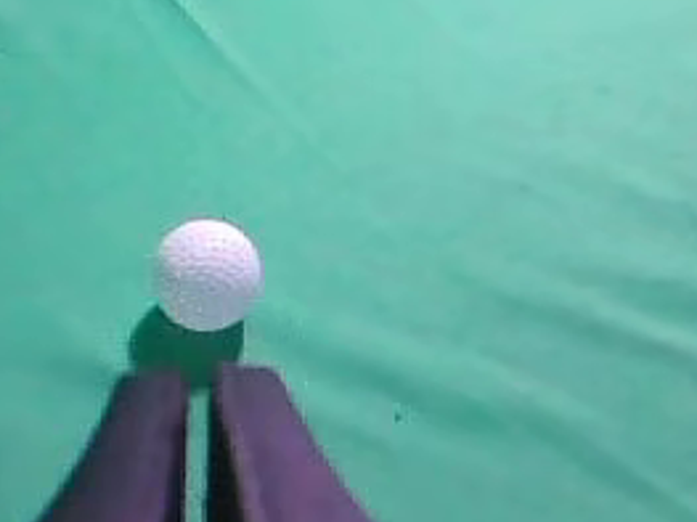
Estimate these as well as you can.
(1) How wide should I open the fingers to get around the ball at x=208, y=261?
Solution: 37 millimeters
(2) depth from camera for the ball at x=208, y=261
Solution: 462 millimeters
